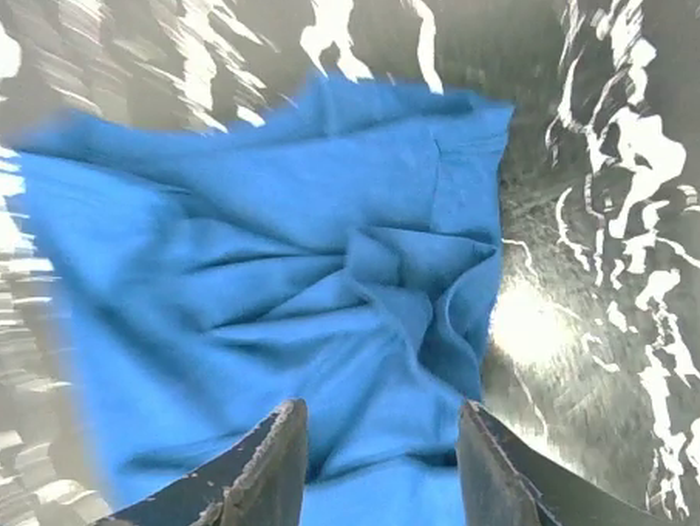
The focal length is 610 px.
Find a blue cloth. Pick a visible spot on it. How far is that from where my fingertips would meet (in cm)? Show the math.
Where the fingertips would meet: pixel (379, 416), depth ≈ 14.9 cm
Blue cloth: pixel (309, 254), depth ≈ 30.8 cm
Forward = object depth − fingertip depth = 30.8 − 14.9 = 15.9 cm
Right of the fingertips ≈ -3.7 cm
Down from the fingertips ≈ -6.2 cm
Total distance = √(forward² + right² + down²) = √(15.9² + (-3.7)² + (-6.2)²) = 17.5 cm
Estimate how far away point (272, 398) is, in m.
0.32
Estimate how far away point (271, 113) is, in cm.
30.8
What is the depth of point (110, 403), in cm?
33.6
